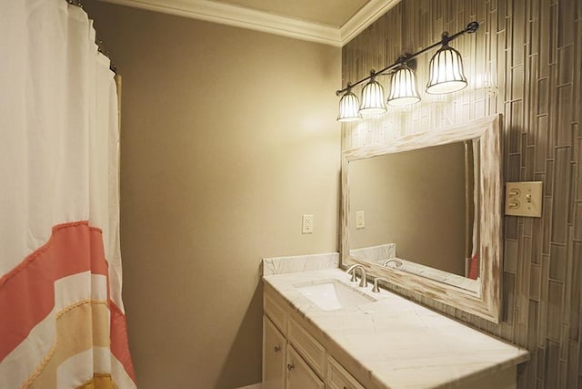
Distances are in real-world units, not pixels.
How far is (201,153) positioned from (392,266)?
1.28m

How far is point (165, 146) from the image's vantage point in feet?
5.87

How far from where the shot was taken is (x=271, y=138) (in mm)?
2004

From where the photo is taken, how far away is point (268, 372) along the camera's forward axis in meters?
1.86

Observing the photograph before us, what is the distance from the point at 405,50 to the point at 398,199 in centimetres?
79

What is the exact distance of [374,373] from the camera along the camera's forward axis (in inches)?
37.0

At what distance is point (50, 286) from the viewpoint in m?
0.83

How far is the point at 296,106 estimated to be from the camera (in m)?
2.06

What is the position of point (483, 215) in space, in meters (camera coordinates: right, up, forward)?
(0.75, -0.08, 1.19)

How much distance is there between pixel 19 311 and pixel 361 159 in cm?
171

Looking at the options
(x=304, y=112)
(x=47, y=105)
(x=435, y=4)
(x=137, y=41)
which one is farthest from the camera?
(x=304, y=112)

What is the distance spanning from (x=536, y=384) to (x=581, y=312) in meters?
0.31

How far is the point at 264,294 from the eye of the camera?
6.50 ft

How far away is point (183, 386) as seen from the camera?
1.84m

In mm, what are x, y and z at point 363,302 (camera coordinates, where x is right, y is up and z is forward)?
(382, -572, 1622)

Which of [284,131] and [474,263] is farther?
[284,131]

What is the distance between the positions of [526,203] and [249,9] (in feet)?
5.88

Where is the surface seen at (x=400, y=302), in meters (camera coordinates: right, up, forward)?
(0.54, -0.54, 1.52)

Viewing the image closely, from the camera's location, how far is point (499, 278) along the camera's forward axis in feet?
3.70

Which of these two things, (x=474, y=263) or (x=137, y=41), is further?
(x=137, y=41)

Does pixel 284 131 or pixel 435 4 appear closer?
pixel 435 4

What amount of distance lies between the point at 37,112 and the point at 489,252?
1.52 m

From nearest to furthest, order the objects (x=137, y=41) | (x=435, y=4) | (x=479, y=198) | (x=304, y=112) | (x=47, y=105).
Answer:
(x=47, y=105) < (x=479, y=198) < (x=435, y=4) < (x=137, y=41) < (x=304, y=112)
